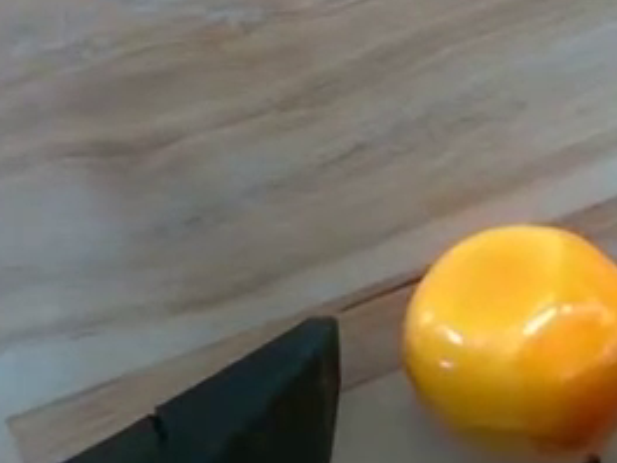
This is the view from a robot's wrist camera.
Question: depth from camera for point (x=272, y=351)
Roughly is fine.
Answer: 92mm.

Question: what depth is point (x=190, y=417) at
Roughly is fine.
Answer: Roughly 76mm from the viewpoint.

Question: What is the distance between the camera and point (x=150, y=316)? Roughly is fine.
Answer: 121mm from the camera.

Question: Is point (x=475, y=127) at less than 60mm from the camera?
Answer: no

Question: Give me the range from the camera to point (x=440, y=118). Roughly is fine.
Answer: Somewhere near 113mm.

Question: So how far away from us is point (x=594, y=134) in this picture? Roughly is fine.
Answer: Approximately 110mm.

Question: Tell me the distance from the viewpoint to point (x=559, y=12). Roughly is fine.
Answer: Estimated at 110mm.

